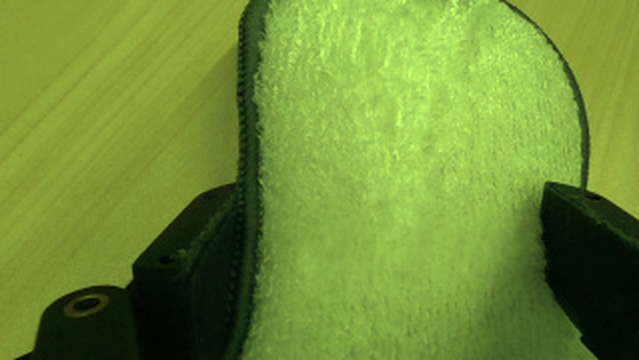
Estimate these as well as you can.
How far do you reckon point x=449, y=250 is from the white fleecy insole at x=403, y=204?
They're about 1.4 cm apart.

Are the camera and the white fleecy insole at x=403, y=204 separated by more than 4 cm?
Yes.

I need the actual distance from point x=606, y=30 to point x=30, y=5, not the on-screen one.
Around 18.4 cm, point to point.

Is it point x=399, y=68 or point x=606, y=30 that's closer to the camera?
It looks like point x=399, y=68 is nearer.

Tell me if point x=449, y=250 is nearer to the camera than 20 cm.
Yes.

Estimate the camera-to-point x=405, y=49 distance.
11.0 cm from the camera.

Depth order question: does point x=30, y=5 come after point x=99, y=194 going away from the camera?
Yes.

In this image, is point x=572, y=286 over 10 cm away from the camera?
No.

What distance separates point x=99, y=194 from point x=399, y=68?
Around 8.2 cm.

